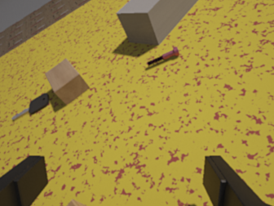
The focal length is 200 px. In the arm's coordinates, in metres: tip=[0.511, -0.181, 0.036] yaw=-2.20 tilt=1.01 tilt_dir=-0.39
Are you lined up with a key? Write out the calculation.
Key: pixel (34, 105)
Spot straight below the gripper: (152, 196)
Offset right in the image ≈ -0.151 m
Offset up in the image ≈ 0.126 m
Image right, in the arm's axes = (cos(yaw), sin(yaw)) = (cos(-2.20), sin(-2.20)) = (-0.589, -0.808)
Image up, in the arm's axes = (-sin(yaw), cos(yaw)) = (0.808, -0.589)
Move = offset right × image right + offset up × image up = -0.151 × (-0.589, -0.808) + 0.126 × (0.808, -0.589) = (0.191, 0.048) m
New position = tip + move = (0.511, -0.181) + (0.191, 0.048) = (0.702, -0.133) m
Distance to move = √(0.191² + 0.048²) = 0.197 m
Lined up (within 0.02 m)? 0.197 ≥ 0.02, so no
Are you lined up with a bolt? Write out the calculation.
Bolt: pixel (165, 56)
Spot straight below the gripper: (152, 196)
Offset right in the image ≈ 0.019 m
Offset up in the image ≈ 0.137 m
Image right, in the arm's axes = (cos(yaw), sin(yaw)) = (cos(-2.20), sin(-2.20)) = (-0.589, -0.808)
Image up, in the arm's axes = (-sin(yaw), cos(yaw)) = (0.808, -0.589)
Move = offset right × image right + offset up × image up = 0.019 × (-0.589, -0.808) + 0.137 × (0.808, -0.589) = (0.100, -0.096) m
New position = tip + move = (0.511, -0.181) + (0.100, -0.096) = (0.611, -0.277) m
Distance to move = √(0.100² + (-0.096)²) = 0.139 m
Lined up (within 0.02 m)? 0.139 ≥ 0.02, so no
